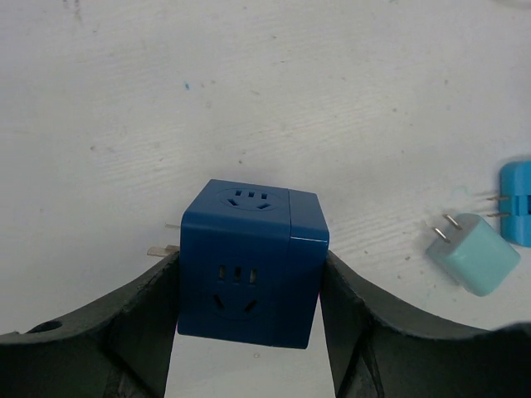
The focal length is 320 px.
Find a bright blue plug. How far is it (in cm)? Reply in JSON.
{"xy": [518, 203], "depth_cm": 23.2}
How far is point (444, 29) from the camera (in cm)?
23.3
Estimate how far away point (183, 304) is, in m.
0.13
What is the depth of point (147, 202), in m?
0.23
